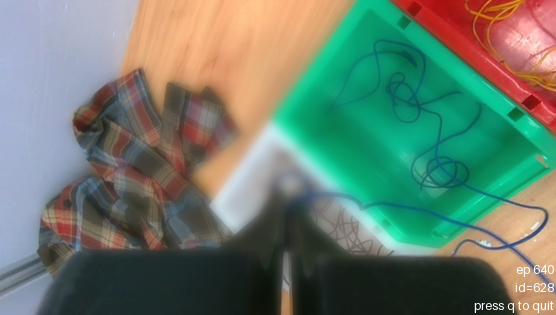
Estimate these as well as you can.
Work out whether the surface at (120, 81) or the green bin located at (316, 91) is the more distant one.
The surface at (120, 81)

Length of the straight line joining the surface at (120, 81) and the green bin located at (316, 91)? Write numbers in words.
Thirteen inches

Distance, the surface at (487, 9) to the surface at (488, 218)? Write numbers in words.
Seven inches

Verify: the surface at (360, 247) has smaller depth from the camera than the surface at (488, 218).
Nope

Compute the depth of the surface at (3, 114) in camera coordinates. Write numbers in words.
Fourteen inches

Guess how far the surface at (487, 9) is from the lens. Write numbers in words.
Nine inches

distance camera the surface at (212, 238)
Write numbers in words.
Sixteen inches

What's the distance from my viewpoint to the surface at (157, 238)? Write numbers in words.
Eighteen inches

